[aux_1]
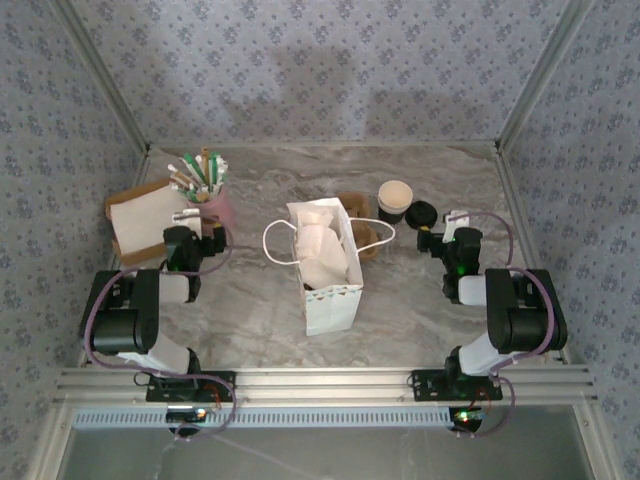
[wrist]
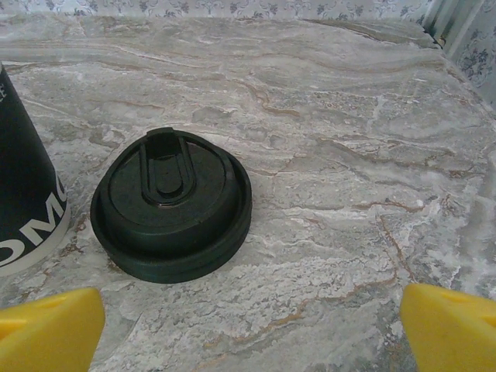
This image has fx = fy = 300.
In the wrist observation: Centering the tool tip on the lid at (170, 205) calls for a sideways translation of 4 centimetres to the left.
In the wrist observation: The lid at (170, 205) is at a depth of 15 centimetres.
